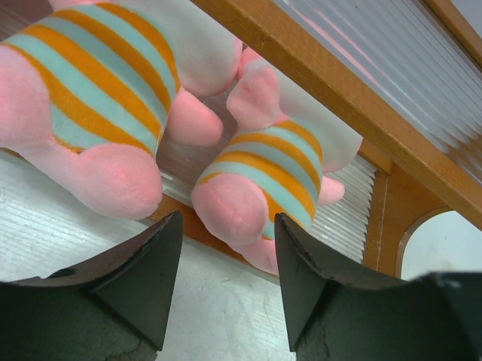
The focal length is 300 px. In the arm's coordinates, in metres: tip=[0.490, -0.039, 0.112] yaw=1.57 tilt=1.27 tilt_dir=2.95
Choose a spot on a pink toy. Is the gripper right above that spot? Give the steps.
Pink toy: pixel (91, 88)
Going straight down, the gripper lands at: (229, 217)
Offset right in the picture ≈ -0.071 m
Offset up in the picture ≈ 0.048 m
Picture right, in the arm's axes = (cos(yaw), sin(yaw)) = (cos(1.57), sin(1.57)) = (0.001, 1.000)
Picture up, in the arm's axes = (-sin(yaw), cos(yaw)) = (-1.000, 0.001)
Move = offset right × picture right + offset up × picture up = -0.071 × (0.001, 1.000) + 0.048 × (-1.000, 0.001) = (-0.048, -0.071) m
Target = tip + move = (0.490, -0.039) + (-0.048, -0.071) = (0.442, -0.110) m
Length of the move = √((-0.048)² + (-0.071)²) = 0.086 m
Lined up (within 0.02 m)? 0.086 ≥ 0.02, so no
